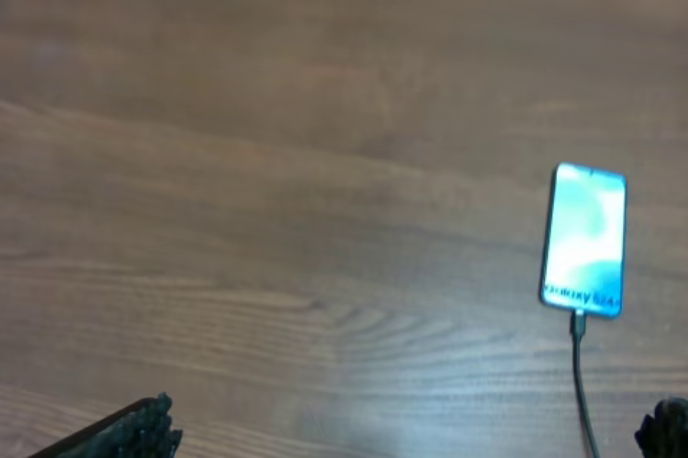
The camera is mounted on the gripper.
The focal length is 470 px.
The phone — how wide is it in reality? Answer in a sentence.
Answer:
The real-world width of the phone is close to 8 cm.
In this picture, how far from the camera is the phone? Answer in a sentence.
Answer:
Measured from the camera, the phone is 47 cm away.
